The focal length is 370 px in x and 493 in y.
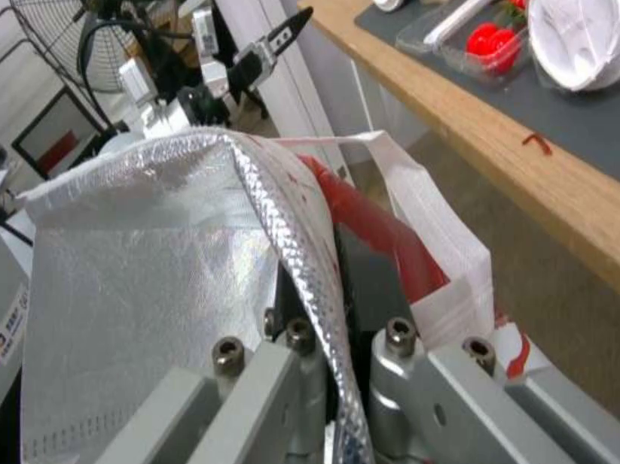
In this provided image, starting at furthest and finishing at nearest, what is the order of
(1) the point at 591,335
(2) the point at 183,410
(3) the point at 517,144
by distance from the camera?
(1) the point at 591,335
(3) the point at 517,144
(2) the point at 183,410

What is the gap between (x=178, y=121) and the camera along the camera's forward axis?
1.509 feet

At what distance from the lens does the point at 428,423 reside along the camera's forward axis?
3.20 inches

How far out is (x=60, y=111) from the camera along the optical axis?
224.4 centimetres

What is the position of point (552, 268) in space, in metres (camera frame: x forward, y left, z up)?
(1.016, -0.665, -0.075)

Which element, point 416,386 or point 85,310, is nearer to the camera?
point 416,386

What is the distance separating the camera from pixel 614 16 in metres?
0.239

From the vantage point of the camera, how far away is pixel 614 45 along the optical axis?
24.5 cm

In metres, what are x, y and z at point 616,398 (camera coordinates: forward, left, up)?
(0.795, -0.654, -0.268)

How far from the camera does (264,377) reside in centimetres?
7.7

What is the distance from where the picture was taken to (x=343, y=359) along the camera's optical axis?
9.2 cm

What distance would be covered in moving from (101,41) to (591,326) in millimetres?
1665

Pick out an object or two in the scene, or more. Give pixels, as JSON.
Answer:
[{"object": "white strap handle", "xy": [448, 244]}]

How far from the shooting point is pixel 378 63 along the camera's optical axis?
0.518m

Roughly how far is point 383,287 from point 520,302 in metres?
1.066

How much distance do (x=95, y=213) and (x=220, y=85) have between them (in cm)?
31.8

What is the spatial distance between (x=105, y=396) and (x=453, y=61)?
38.8 centimetres

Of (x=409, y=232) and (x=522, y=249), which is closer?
(x=409, y=232)
